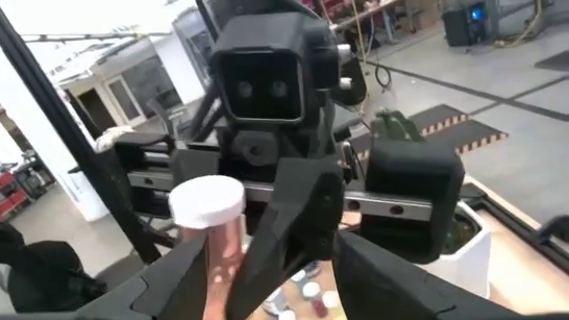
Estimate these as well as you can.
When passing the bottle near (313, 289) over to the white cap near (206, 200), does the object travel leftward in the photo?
yes
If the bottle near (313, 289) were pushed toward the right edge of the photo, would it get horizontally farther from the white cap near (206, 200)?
yes
